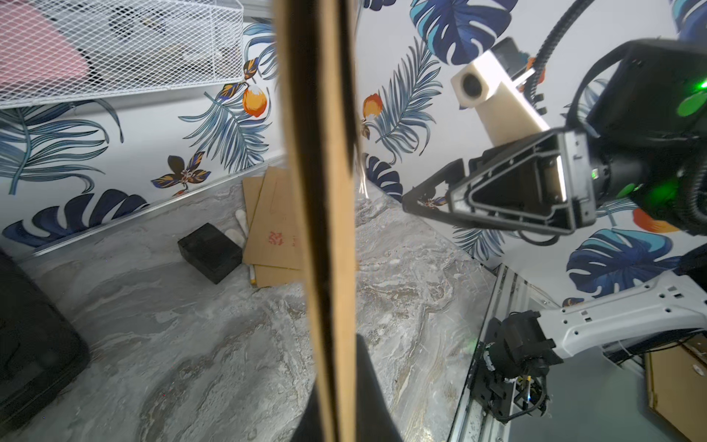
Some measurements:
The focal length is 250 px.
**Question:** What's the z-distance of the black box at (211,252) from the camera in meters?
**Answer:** 0.485 meters

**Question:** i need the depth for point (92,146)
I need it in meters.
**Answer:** 0.433 meters

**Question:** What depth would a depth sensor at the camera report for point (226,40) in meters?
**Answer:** 0.420 meters

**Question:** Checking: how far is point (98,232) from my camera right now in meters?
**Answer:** 0.489 meters

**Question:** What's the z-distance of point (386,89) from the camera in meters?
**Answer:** 0.775 meters

